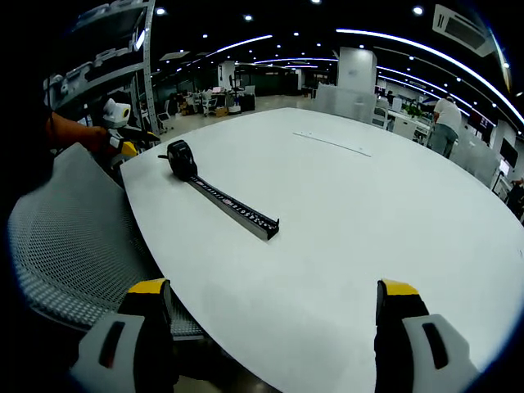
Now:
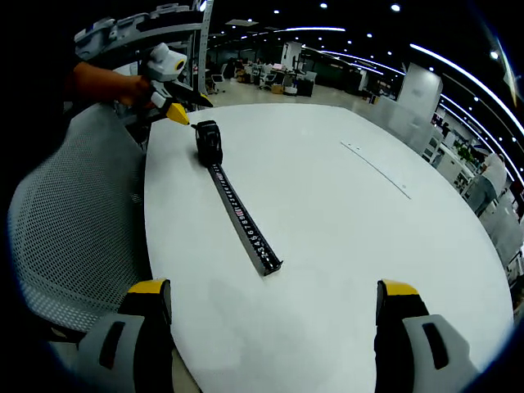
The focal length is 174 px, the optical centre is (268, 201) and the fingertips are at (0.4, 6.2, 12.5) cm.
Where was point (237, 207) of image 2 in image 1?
[223, 199]
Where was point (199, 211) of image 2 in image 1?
[190, 212]
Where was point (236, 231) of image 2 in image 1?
[229, 216]
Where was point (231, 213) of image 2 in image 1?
[219, 204]
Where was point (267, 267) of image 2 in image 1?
[268, 230]
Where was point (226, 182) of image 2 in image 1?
[207, 185]
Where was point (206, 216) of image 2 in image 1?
[198, 213]
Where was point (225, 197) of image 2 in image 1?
[210, 195]
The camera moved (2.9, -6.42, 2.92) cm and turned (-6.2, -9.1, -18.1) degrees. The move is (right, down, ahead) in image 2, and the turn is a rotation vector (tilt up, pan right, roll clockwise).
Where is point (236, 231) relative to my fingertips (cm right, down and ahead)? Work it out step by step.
In image 1: (229, 216)
Lens distortion: small
With the camera's turn undone = (229, 216) rotated by (6.2, 9.1, 18.1) degrees = (257, 189)
Shift in y = 189 − 231 = -42 px
Pixels from centre = 189 − 201 = -12 px
Depth = (focal length × move down − pixels from centre × move ahead) / shift = (174 × (-6.42) − (-12) × 2.92) / (-42) = (-1117.08 − (-35.04)) / (-42) = -1082.04 / (-42) = 25.8 cm
Right of the camera = (x − centre x) × depth / focal length = (236 − 268) × 25.8 / 174 = -4.7 cm
Down from the camera = (y − centre y) × depth / focal length = (231 − 201) × 25.8 / 174 = 4.4 cm
Offset = (right, down, depth) − fingertips = (-4.7, 4.4, 25.8) − (0.4, 6.2, 12.5) = (-5.1, -1.8, 13.3) cm
Between the fingers? no
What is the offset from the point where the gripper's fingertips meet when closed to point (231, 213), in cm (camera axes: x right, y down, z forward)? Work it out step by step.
In image 1: (219, 204)
Lens distortion: small
With the camera's turn undone = (219, 204) rotated by (6.2, 9.1, 18.1) degrees = (251, 175)
Shift in y = 175 − 213 = -38 px
Pixels from centre = 175 − 201 = -26 px
Depth = (focal length × move down − pixels from centre × move ahead) / shift = (174 × (-6.42) − (-26) × 2.92) / (-38) = (-1117.08 − (-75.92)) / (-38) = -1041.16 / (-38) = 27.4 cm
Right of the camera = (x − centre x) × depth / focal length = (231 − 268) × 27.4 / 174 = -5.8 cm
Down from the camera = (y − centre y) × depth / focal length = (213 − 201) × 27.4 / 174 = 1.9 cm
Offset = (right, down, depth) − fingertips = (-5.8, 1.9, 27.4) − (0.4, 6.2, 12.5) = (-6.2, -4.3, 14.9) cm
Between the fingers? no
